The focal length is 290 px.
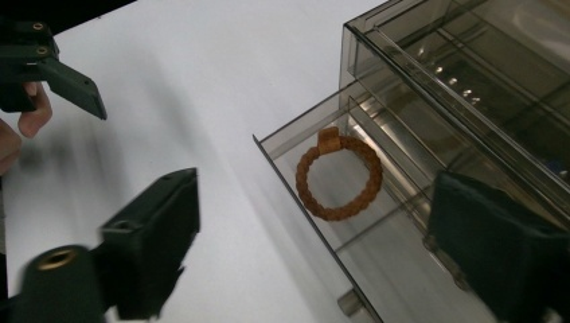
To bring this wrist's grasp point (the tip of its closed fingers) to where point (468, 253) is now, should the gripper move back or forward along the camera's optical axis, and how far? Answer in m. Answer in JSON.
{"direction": "back", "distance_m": 0.035}

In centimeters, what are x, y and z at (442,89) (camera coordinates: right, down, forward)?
(6.8, -3.1, 12.4)

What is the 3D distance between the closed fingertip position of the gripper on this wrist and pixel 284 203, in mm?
108

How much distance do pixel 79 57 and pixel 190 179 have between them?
32.4cm

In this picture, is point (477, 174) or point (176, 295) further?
point (176, 295)

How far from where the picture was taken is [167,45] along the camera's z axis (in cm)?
31.1

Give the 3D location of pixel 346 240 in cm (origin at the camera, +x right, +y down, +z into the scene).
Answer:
(4.3, 5.3, 20.0)

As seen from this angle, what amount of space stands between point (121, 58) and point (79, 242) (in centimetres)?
19.4

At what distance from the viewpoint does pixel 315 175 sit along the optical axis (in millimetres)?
224

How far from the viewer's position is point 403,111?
147 mm

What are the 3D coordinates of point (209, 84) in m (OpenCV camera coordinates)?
(-0.072, -0.075, 0.279)

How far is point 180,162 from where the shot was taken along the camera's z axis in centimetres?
24.5

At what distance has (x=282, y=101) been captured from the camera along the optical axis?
260 mm

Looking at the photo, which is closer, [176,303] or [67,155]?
[176,303]

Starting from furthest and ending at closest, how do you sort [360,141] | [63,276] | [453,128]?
[360,141]
[453,128]
[63,276]

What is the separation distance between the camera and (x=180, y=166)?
0.799 feet

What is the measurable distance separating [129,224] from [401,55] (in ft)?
0.424

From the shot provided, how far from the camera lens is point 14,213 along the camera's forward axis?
0.245 meters

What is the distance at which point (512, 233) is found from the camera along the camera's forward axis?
0.063 m

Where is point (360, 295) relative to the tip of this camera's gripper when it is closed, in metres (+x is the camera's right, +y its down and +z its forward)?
(0.026, 0.052, 0.020)

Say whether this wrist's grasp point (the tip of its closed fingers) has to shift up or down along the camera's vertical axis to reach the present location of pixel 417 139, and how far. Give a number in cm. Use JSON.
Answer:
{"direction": "up", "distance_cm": 2.0}

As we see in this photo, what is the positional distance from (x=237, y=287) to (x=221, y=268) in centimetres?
1.7

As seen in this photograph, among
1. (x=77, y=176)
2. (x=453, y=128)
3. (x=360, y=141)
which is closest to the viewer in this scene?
(x=453, y=128)

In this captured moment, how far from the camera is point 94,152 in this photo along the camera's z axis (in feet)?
0.857

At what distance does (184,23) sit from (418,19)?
256 mm

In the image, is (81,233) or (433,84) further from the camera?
(81,233)

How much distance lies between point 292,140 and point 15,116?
0.947ft
